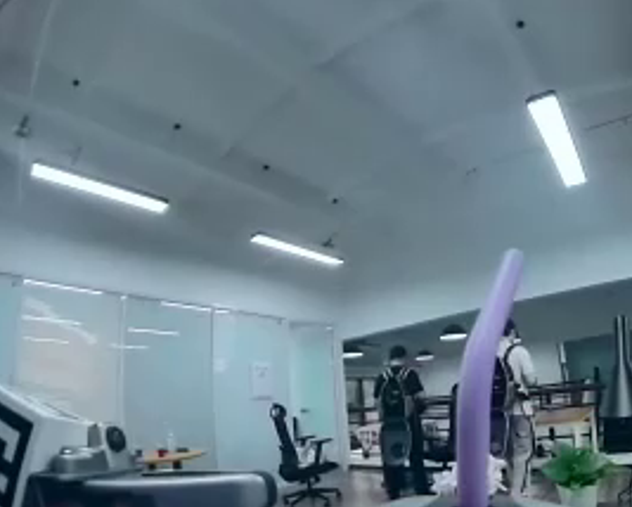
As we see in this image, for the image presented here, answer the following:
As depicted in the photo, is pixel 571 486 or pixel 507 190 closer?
pixel 571 486

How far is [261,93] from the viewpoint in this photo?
3.442m

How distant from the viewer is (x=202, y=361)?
4.589 m

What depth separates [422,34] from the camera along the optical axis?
102.27 inches

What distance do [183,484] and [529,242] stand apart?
14.907 ft

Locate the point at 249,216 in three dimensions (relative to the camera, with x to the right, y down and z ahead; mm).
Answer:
(-897, -495, 5292)

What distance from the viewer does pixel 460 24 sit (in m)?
2.427

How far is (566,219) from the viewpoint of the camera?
3.569 meters

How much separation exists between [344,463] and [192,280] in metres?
3.332

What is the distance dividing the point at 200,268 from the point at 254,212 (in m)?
1.006

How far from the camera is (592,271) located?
124.04 inches

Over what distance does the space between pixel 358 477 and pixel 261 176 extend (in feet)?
13.114

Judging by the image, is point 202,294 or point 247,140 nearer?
point 247,140

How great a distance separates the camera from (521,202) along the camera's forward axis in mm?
4085

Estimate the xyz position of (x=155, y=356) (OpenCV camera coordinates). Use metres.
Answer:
(-1.917, 1.091, 4.321)

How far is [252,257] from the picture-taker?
551.5cm

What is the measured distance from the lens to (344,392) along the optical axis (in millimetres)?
5464

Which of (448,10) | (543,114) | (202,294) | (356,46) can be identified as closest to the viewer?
(543,114)

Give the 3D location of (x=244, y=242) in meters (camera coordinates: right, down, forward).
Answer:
(-0.999, -0.156, 5.503)

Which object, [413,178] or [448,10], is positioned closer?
[448,10]

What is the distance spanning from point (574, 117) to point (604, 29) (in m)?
1.032

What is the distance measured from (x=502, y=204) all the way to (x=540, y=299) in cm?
139.2

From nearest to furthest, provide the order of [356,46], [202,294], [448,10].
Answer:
[448,10] < [356,46] < [202,294]
